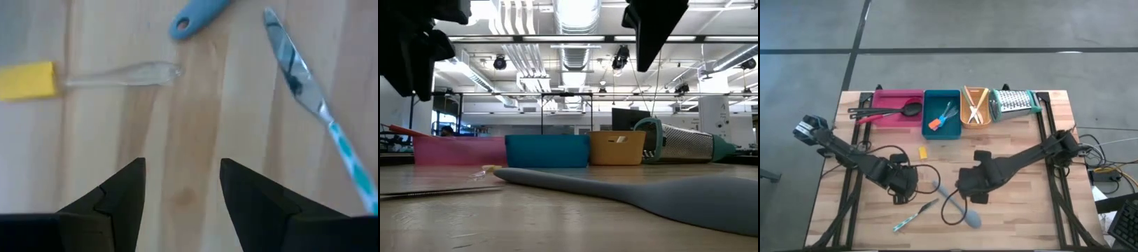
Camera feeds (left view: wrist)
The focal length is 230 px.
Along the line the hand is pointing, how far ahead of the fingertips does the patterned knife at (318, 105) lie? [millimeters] around 90 mm
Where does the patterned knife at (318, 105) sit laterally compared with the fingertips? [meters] 0.12 m to the right
